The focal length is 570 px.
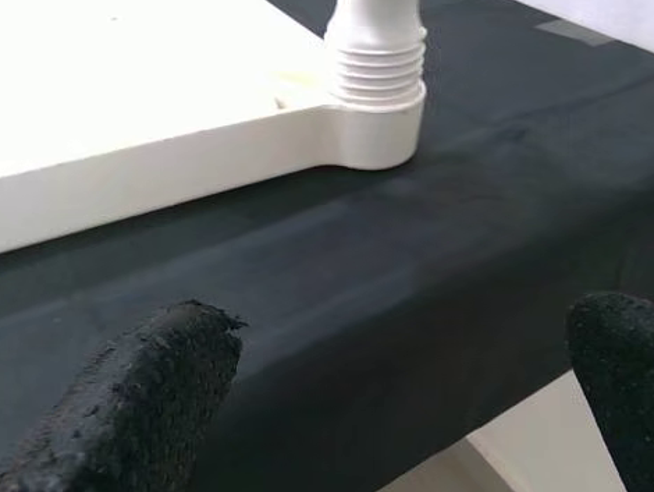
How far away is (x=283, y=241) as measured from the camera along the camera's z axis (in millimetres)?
237

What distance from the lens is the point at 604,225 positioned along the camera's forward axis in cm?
27.6

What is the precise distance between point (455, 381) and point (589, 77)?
9.76 inches

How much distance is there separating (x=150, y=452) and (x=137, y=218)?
19.2 cm

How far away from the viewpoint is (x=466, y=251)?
0.809 ft

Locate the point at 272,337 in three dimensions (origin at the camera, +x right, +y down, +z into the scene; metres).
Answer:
(-0.020, 0.034, 0.206)

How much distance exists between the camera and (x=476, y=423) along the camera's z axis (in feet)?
0.931

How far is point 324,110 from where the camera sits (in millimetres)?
271

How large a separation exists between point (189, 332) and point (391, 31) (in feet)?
0.679

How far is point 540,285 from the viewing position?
264 millimetres

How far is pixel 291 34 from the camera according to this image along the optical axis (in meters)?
0.367

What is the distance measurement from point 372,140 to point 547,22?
28.3 cm

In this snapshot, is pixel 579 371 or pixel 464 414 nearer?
pixel 579 371

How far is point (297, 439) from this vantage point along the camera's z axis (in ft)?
0.705

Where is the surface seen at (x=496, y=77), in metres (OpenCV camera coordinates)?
(0.114, -0.113, 0.378)

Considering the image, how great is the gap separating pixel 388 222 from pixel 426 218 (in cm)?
1.9

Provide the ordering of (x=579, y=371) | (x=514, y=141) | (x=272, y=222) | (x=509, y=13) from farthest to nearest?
(x=509, y=13) > (x=514, y=141) > (x=272, y=222) > (x=579, y=371)

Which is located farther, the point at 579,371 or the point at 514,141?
the point at 514,141

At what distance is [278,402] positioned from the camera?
0.667ft

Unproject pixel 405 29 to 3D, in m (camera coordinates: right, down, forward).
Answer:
(0.036, -0.097, 0.257)

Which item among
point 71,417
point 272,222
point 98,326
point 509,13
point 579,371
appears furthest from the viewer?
point 509,13

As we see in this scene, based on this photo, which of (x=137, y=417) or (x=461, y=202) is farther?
(x=461, y=202)

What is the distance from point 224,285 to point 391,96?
0.119 m
